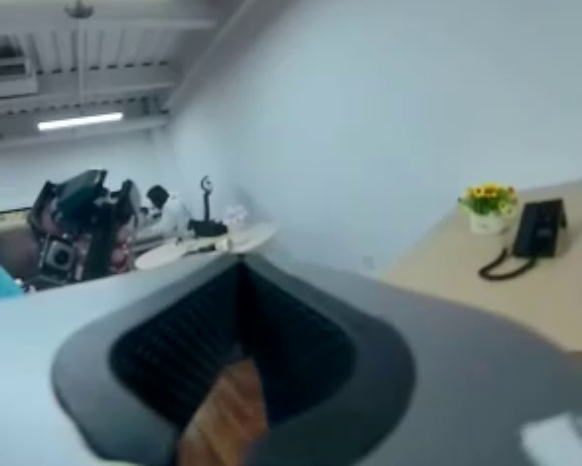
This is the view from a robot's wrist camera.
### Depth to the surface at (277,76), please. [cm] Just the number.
191.3

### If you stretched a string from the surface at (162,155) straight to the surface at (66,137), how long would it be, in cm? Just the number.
159.7

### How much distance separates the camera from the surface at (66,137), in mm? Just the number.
3550

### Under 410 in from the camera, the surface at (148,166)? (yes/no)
Yes

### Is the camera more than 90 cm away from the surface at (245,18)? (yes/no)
Yes

